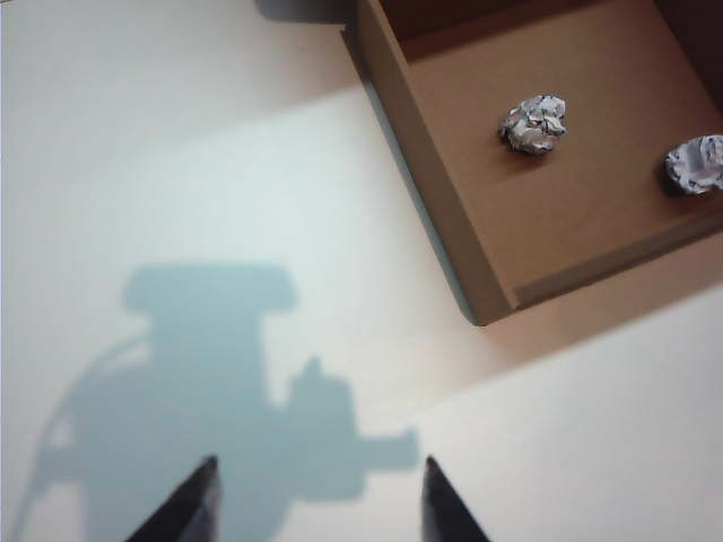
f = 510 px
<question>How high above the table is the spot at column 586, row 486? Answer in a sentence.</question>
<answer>Measured up from the table, the spot at column 586, row 486 is at 0 mm.</answer>
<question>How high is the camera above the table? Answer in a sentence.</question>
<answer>The camera is 287 mm above the table.</answer>
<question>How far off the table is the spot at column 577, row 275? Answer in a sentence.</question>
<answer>Relative to the table, the height of the spot at column 577, row 275 is 16 mm.</answer>
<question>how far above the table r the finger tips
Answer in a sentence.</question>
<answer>The fingertips are 186 mm off the table.</answer>
